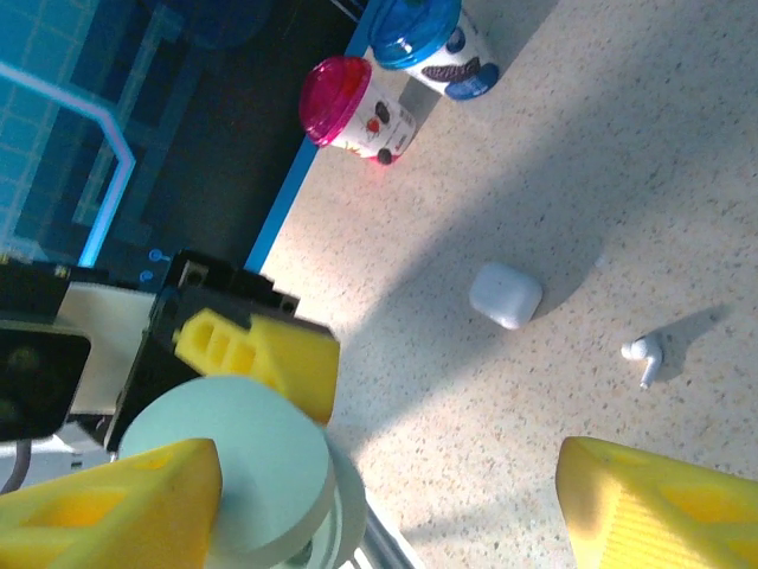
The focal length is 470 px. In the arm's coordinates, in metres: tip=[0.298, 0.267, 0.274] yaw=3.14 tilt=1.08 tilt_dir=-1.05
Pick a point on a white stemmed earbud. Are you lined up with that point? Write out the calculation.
White stemmed earbud: at (646, 349)
Spot straight below the gripper: (696, 475)
Offset right in the image ≈ -0.007 m
Offset up in the image ≈ 0.075 m
Image right, in the arm's axes = (cos(yaw), sin(yaw)) = (cos(3.14), sin(3.14)) = (-1.000, 0.002)
Image up, in the arm's axes = (-sin(yaw), cos(yaw)) = (-0.002, -1.000)
Move = offset right × image right + offset up × image up = -0.007 × (-1.000, 0.002) + 0.075 × (-0.002, -1.000) = (0.007, -0.075) m
New position = tip + move = (0.298, 0.267) + (0.007, -0.075) = (0.305, 0.192) m
Length of the move = √(0.007² + (-0.075)²) = 0.075 m
Lined up (within 0.02 m)? 0.075 ≥ 0.02, so no
